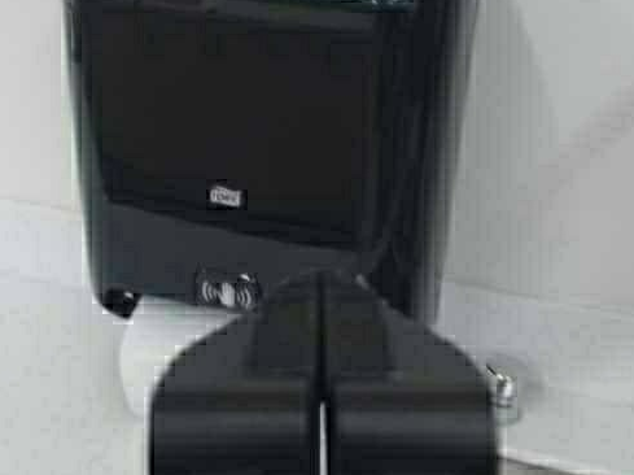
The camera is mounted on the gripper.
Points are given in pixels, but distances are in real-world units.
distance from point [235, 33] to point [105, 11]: 10.4 cm
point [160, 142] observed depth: 65.3 cm
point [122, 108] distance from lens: 65.3 cm
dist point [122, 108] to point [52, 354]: 31.9 cm
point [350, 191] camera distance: 62.1 cm
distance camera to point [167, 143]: 65.1 cm
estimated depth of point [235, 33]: 59.8 cm
